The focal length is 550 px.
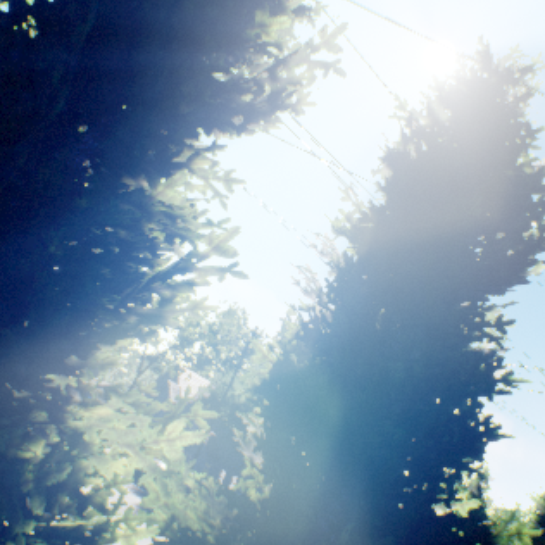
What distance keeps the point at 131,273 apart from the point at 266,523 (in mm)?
3161

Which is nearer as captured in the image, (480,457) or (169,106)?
(169,106)

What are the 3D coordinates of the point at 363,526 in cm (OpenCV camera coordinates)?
(123, 337, 728)

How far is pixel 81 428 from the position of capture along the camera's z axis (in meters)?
4.90

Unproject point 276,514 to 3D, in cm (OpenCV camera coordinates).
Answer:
(7, 274, 627)

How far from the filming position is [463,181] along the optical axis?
942 cm

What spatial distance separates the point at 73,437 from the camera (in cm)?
494

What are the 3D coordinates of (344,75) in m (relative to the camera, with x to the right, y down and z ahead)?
(0.87, -2.34, 6.46)

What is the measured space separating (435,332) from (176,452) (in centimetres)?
461

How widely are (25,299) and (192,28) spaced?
2862 millimetres

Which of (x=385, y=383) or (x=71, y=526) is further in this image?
(x=385, y=383)

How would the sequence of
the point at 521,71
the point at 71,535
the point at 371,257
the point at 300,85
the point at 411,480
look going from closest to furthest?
the point at 71,535, the point at 300,85, the point at 411,480, the point at 371,257, the point at 521,71

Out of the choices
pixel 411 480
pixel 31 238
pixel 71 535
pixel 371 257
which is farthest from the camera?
pixel 371 257

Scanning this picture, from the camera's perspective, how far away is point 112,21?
18.1 ft

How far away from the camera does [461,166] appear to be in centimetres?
968

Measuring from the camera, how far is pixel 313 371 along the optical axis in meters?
9.02

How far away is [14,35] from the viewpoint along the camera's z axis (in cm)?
545

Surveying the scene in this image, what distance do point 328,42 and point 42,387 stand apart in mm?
4815

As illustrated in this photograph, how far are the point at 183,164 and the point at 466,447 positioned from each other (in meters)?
5.34

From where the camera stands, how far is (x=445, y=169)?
9.31 metres

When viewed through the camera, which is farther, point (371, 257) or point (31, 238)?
point (371, 257)

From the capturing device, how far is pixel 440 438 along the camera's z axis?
303 inches

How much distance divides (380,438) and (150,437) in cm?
381
